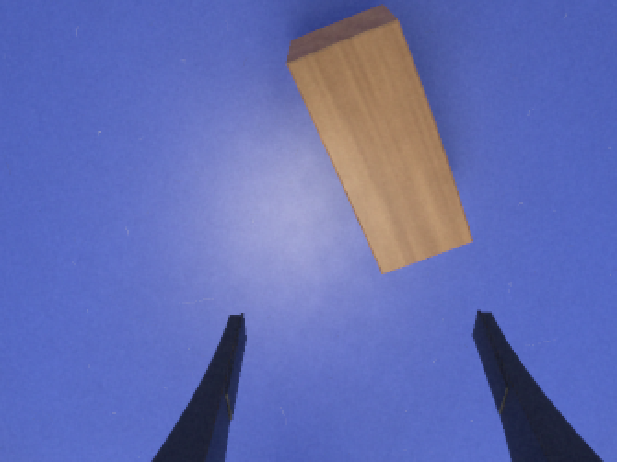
**Which one is farther, camera-wise: the block located at [380, 137] or the point at [562, 254]?
Options: the block located at [380, 137] | the point at [562, 254]**
the point at [562, 254]

**Which one is farther, camera-wise: the point at [227, 111] or the point at [553, 247]?
Options: the point at [553, 247] | the point at [227, 111]**
the point at [553, 247]

**Is the point at [155, 6] more distant from the camera than 230 mm?
Options: No | Yes**
No

**Judging from the image, how far is the point at [155, 6] from the block located at [380, 137]?
Options: 91 mm | 49 mm**
91 mm

